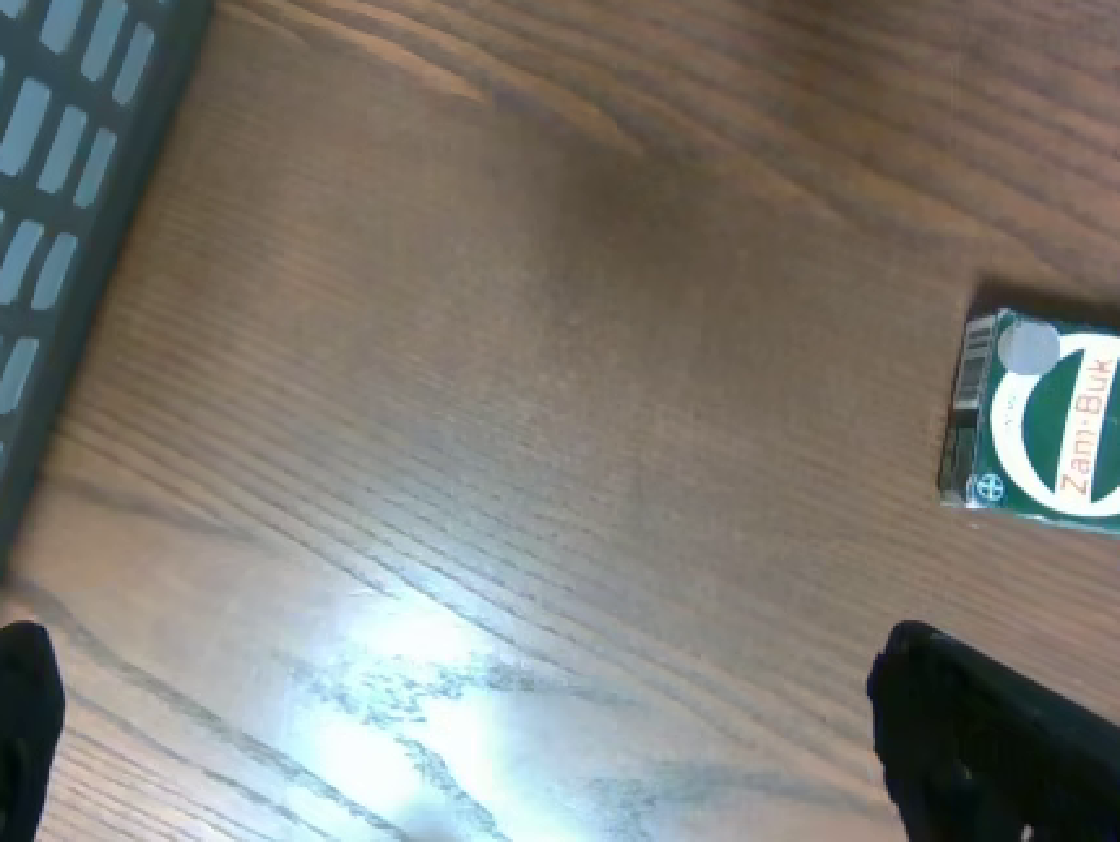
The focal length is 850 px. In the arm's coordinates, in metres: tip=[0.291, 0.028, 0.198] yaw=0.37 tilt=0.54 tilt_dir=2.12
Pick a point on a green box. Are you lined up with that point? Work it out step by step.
Green box: at (1079, 397)
Spot straight below the gripper: (514, 517)
Offset right in the picture ≈ 0.174 m
Offset up in the picture ≈ 0.043 m
Picture right, in the arm's axes = (cos(yaw), sin(yaw)) = (cos(0.37), sin(0.37)) = (0.932, 0.362)
Picture up, in the arm's axes = (-sin(yaw), cos(yaw)) = (-0.362, 0.932)
Move = offset right × picture right + offset up × picture up = 0.174 × (0.932, 0.362) + 0.043 × (-0.362, 0.932) = (0.147, 0.103) m
New position = tip + move = (0.291, 0.028) + (0.147, 0.103) = (0.438, 0.131) m
Distance to move = √(0.147² + 0.103²) = 0.179 m
Lined up (within 0.02 m)? 0.179 ≥ 0.02, so no
